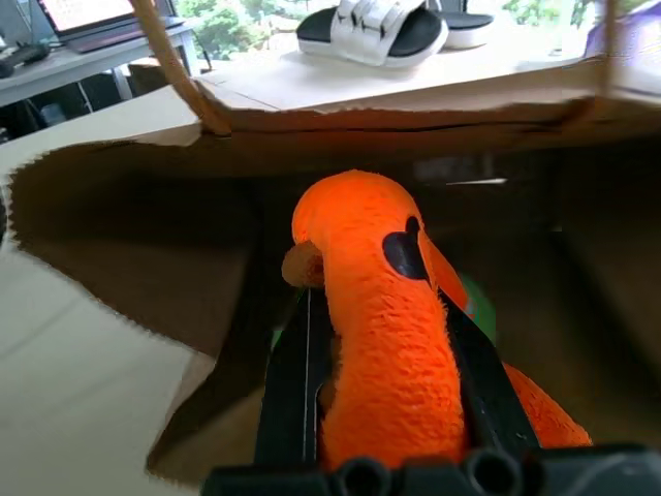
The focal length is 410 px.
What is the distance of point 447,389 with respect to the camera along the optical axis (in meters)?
0.059

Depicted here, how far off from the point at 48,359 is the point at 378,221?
228 mm

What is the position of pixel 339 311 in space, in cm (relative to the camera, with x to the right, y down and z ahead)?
(0.2, 1.0, 6.5)

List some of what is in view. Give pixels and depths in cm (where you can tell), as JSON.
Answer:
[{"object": "orange toy", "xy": [388, 340], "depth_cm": 5.9}, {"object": "bag", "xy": [124, 239]}]

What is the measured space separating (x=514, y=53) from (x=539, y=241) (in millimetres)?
376

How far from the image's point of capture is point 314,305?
77 mm

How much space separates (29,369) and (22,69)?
107.8 cm

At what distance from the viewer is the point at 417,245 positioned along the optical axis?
7.2 cm

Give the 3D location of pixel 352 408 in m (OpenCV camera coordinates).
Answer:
(0.004, 0.023, 0.058)

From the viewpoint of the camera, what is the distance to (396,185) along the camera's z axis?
83 millimetres

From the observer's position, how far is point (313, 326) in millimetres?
73

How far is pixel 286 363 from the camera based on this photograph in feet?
0.227

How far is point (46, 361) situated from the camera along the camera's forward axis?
21.9 centimetres

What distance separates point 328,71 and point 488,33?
0.667ft

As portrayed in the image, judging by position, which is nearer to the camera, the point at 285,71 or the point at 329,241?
the point at 329,241

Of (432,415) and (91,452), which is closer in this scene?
(432,415)

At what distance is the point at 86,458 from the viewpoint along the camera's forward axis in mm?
173
